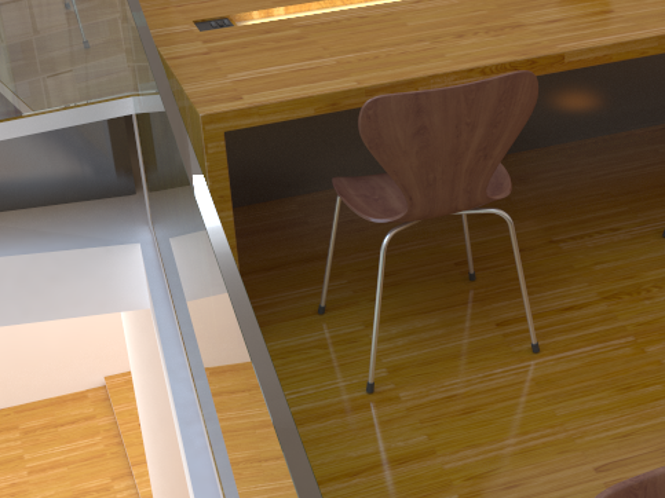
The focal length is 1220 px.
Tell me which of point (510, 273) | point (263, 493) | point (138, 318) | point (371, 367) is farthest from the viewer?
point (138, 318)

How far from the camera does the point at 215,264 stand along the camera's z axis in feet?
5.71

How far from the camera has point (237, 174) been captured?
3.51m

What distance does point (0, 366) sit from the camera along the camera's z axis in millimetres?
7755

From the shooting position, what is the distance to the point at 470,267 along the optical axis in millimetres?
3095

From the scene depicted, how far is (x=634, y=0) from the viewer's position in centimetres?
311

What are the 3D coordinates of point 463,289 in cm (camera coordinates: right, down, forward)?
(33, 10, 309)

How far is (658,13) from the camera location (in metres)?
3.02

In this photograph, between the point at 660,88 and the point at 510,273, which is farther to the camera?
the point at 660,88

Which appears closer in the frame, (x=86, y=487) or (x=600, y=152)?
(x=600, y=152)

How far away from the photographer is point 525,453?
2.50 metres

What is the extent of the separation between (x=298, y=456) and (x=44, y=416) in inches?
267

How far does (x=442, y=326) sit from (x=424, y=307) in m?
0.10

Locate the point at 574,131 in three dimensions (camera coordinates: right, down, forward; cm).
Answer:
(76, -37, 382)

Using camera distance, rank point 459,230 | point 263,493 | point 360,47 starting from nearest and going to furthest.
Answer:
point 263,493, point 360,47, point 459,230

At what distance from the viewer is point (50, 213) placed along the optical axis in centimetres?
362

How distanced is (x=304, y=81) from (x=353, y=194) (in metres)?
0.27

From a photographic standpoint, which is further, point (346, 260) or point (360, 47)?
point (346, 260)

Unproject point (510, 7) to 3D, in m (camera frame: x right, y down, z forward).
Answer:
(0.45, -0.61, 3.11)

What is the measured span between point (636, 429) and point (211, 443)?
897 millimetres

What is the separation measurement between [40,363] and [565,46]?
567cm

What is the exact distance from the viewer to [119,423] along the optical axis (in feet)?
24.9

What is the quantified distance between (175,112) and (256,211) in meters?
1.35
